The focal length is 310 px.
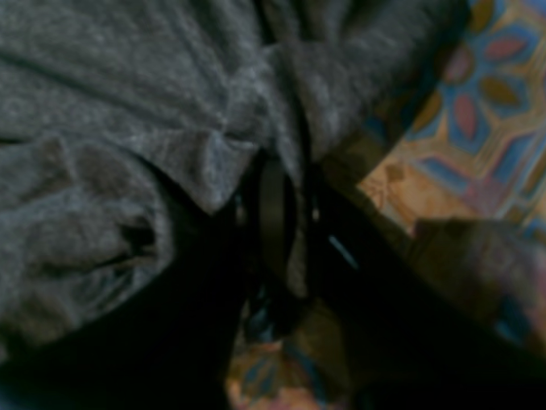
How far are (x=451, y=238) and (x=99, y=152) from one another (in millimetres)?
145

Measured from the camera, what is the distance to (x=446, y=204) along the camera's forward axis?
128mm

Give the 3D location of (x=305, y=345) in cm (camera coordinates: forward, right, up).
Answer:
(11.3, 1.2, -5.1)

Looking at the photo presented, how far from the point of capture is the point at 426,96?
12.9 cm

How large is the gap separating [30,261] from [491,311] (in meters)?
0.186

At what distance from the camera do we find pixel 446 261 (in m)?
0.128

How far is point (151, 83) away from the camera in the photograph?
125 millimetres

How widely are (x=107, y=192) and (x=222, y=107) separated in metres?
0.055

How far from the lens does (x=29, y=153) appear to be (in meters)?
0.127

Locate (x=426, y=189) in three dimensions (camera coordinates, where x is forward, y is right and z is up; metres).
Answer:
(0.129, 0.065, 0.006)

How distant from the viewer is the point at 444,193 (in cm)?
12.8

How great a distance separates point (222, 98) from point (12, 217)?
9.6 centimetres

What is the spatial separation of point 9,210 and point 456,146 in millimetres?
184

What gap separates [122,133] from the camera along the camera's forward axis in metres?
0.125

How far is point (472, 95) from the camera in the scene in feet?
0.420

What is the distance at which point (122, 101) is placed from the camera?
126mm

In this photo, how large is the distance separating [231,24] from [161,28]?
0.029 meters

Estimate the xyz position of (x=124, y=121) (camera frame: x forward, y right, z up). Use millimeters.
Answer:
(125, -58, 33)
